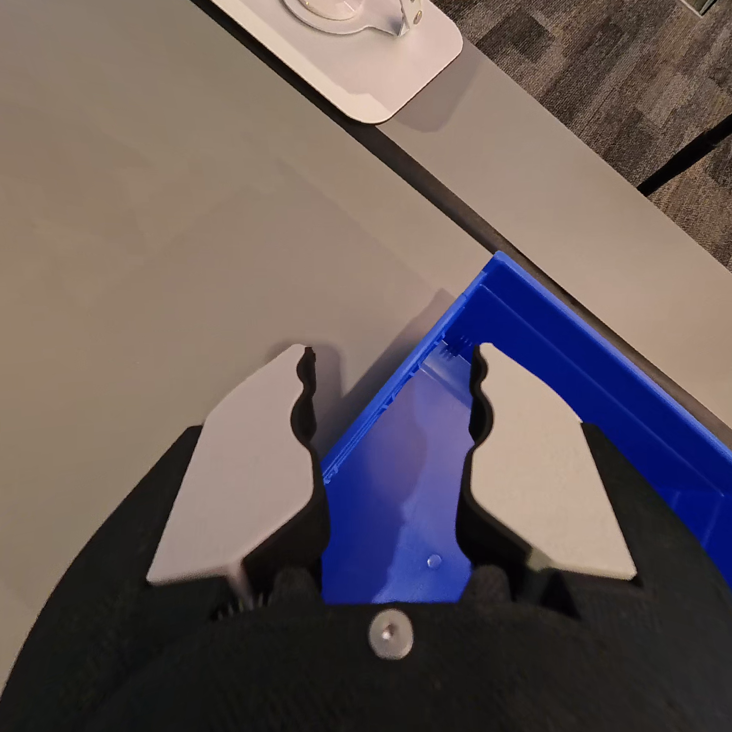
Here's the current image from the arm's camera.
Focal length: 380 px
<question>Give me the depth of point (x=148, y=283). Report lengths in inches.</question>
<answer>10.5</answer>
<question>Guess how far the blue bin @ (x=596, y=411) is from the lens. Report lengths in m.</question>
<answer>0.238</answer>
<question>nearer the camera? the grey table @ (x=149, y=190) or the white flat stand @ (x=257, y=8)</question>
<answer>grey table</answer>
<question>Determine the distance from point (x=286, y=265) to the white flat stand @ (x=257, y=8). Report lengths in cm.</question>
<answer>23.1</answer>
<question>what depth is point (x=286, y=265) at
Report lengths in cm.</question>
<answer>28.7</answer>
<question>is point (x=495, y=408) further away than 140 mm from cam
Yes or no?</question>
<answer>No.</answer>
